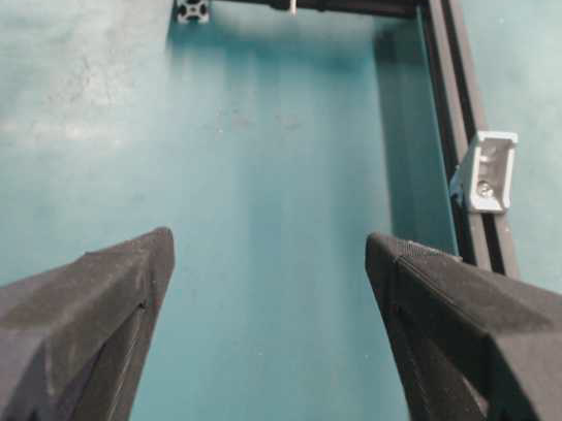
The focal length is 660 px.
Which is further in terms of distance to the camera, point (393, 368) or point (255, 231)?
point (255, 231)

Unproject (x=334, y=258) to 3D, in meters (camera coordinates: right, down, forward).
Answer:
(0.027, 0.024, 0.336)

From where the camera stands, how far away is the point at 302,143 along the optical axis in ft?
1.241

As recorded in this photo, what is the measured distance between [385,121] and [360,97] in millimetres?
23

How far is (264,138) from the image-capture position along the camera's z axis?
1.240 feet

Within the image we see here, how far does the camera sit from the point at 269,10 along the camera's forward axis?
1.455 ft

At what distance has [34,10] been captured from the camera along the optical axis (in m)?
0.424

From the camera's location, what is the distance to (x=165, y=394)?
0.943ft

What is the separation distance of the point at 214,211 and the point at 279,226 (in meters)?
0.035

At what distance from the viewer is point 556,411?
8.9 centimetres

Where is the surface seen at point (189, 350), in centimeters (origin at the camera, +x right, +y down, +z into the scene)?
(-4.2, 6.4, 30.0)

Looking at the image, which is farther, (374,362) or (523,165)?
(523,165)

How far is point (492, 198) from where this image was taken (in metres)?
0.320

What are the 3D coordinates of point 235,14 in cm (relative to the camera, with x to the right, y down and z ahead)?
(-3.1, -13.0, 43.8)

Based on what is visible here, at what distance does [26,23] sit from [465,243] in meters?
0.303

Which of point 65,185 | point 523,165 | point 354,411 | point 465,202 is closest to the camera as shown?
point 354,411

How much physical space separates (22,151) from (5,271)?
0.251ft

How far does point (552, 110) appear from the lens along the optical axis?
411 millimetres

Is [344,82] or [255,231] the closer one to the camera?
[255,231]

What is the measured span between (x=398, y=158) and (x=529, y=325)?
0.944ft

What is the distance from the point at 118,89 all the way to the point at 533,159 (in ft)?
0.811

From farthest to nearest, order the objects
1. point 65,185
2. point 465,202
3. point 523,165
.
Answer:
point 523,165
point 65,185
point 465,202

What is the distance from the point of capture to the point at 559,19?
46.3 cm
